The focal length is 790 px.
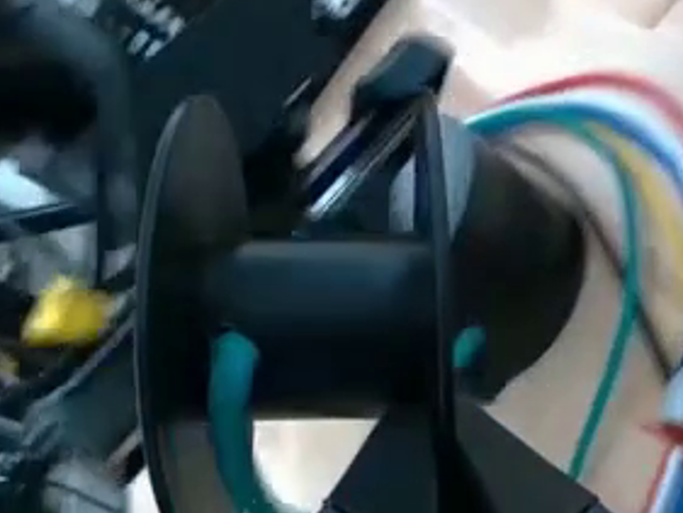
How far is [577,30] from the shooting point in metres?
0.431

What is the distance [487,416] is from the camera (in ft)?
0.300

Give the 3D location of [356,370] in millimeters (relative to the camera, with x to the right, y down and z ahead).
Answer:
(2, 16, 113)

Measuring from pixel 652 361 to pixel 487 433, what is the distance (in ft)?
0.749

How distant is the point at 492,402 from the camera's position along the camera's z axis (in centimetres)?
35.2

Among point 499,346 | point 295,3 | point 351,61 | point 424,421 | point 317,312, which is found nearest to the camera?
point 424,421

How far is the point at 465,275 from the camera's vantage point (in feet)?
1.032

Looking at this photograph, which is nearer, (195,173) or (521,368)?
(195,173)

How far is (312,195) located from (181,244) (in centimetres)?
14.5

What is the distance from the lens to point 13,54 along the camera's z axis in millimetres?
229

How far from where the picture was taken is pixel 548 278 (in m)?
0.340

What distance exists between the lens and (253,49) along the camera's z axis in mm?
211

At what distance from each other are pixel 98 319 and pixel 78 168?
0.054m

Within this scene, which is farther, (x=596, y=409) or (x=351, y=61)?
(x=351, y=61)

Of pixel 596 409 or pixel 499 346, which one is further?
pixel 499 346

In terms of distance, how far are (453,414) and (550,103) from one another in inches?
13.69

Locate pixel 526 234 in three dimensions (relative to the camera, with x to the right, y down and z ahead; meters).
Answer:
(0.078, -0.009, 0.332)

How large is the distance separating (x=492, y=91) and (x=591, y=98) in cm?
9.2

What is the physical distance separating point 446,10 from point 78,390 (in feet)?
1.483

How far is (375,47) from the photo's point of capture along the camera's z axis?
2.124 ft

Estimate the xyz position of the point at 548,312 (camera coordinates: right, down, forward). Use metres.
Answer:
(0.090, 0.024, 0.338)

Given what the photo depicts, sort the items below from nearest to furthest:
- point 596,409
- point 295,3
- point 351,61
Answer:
point 295,3
point 596,409
point 351,61

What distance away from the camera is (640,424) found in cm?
28.3
